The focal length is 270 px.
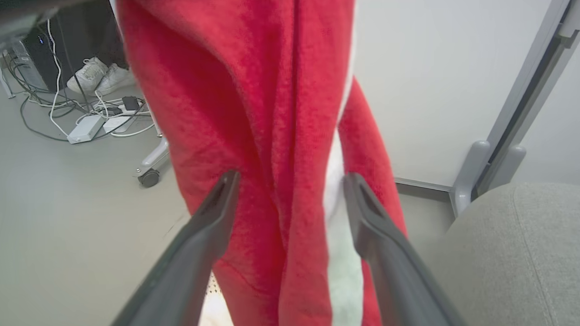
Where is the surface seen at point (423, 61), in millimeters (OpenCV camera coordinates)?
(290, -220, 562)

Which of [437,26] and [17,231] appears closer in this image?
[437,26]

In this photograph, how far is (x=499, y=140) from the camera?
613mm

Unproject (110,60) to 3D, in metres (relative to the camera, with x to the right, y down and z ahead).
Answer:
(-1.025, -0.585, 1.490)

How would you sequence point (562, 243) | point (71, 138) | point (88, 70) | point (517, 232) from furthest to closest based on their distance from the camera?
point (88, 70) > point (71, 138) > point (517, 232) > point (562, 243)

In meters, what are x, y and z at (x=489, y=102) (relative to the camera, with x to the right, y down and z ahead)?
(0.443, -0.135, 0.567)

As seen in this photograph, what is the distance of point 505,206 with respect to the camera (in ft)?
1.164

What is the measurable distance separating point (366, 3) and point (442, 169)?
46.7 cm

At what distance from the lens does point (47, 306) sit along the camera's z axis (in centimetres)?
57.9

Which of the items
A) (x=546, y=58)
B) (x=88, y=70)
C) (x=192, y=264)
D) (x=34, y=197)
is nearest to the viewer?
(x=192, y=264)

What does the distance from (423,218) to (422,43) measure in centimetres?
47.3

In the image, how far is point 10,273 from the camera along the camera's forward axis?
2.114ft

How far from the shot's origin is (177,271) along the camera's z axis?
0.212ft

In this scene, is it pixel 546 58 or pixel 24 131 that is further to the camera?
pixel 24 131

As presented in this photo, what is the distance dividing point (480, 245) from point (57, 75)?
74.31 inches

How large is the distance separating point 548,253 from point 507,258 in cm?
4.1

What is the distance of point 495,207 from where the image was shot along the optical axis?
36.9 centimetres

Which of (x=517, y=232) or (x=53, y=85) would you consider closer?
(x=517, y=232)

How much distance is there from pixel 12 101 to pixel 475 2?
86.38 inches

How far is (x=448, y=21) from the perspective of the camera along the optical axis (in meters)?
0.504

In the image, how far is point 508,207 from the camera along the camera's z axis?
35.0 cm

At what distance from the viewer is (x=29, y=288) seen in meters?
0.612

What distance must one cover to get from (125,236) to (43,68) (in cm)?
126.5
